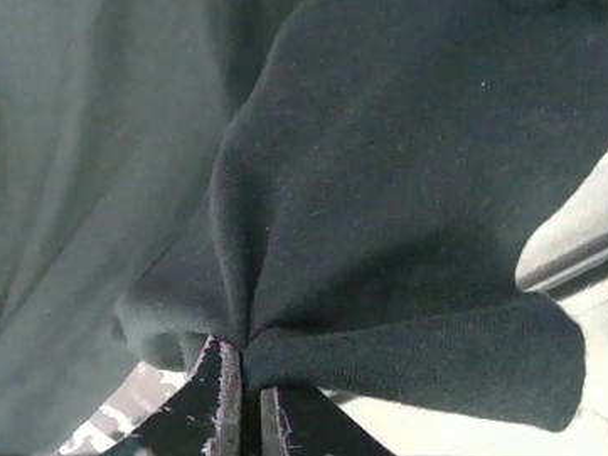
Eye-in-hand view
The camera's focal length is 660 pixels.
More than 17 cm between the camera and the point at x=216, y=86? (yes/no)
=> yes
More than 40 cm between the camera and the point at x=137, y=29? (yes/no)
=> no
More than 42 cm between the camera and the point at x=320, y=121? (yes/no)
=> no
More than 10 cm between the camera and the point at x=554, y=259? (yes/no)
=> yes
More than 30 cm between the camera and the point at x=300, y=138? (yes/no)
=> no
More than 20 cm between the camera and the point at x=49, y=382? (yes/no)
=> yes
